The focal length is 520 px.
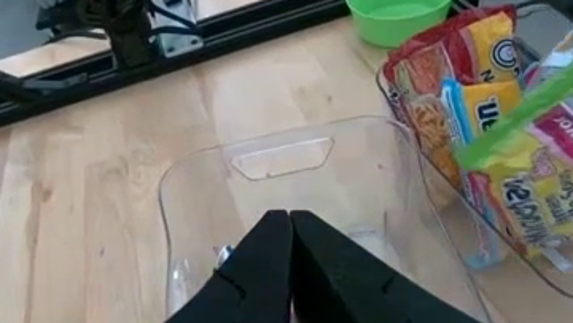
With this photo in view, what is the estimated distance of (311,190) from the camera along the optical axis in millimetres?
456

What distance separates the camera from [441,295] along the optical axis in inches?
14.54

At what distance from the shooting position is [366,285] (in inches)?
2.83

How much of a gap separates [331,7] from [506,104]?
1.190ft

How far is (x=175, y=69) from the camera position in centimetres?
63.1

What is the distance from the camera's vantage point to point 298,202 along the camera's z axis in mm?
449

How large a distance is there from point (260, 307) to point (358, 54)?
1.814 ft

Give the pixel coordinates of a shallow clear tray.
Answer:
(266, 196)

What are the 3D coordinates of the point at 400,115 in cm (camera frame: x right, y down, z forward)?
(8.2, -3.4, 38.2)

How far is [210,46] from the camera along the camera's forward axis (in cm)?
62.7

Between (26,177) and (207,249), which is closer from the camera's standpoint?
(207,249)

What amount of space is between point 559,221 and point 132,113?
44.3 centimetres

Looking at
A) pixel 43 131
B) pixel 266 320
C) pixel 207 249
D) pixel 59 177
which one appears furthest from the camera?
pixel 43 131

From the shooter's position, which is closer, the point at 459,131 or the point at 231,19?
the point at 459,131

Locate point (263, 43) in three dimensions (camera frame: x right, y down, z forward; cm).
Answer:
(-3.0, -14.9, 64.3)

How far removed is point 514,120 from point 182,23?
0.45 m

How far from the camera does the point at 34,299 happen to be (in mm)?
415

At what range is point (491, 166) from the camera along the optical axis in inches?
11.73
